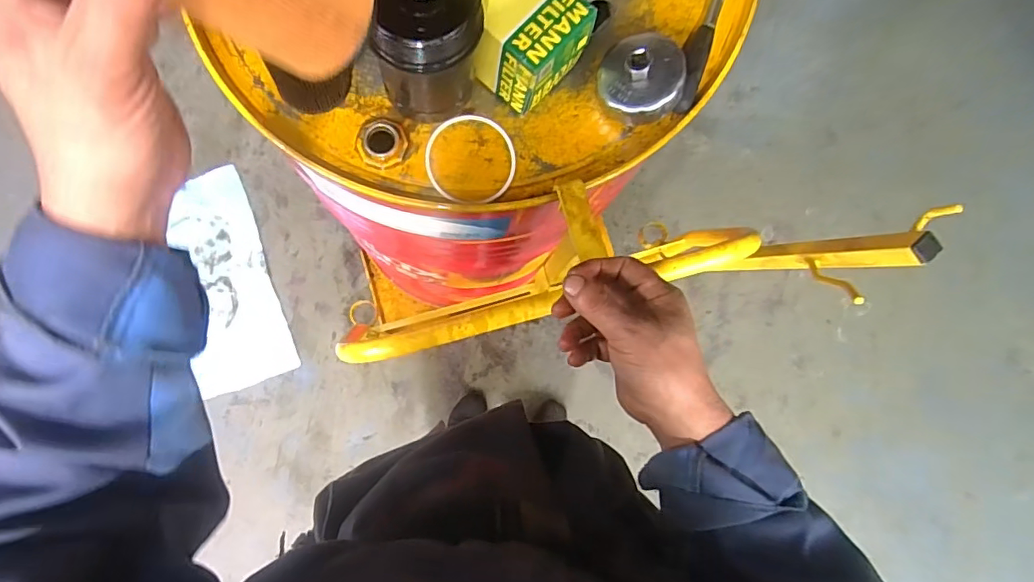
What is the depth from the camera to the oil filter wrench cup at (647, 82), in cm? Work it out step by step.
Edges: (641, 33), (641, 122)
Actual size parallel to the image plane ≈ 8.1 cm
Size in the image = 122 − 33 = 89 px
Focal length ≈ 510 px
Distance = focal length × actual size / size in the image = 510 × 8.1 / 89 = 46.4 cm
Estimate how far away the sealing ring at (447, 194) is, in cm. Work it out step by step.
Edges: (424, 159), (517, 159)
Actual size parallel to the image plane ≈ 8.9 cm
Size in the image = 517 − 424 = 93 px
Distance = focal length × actual size / size in the image = 510 × 8.9 / 93 = 48.8 cm
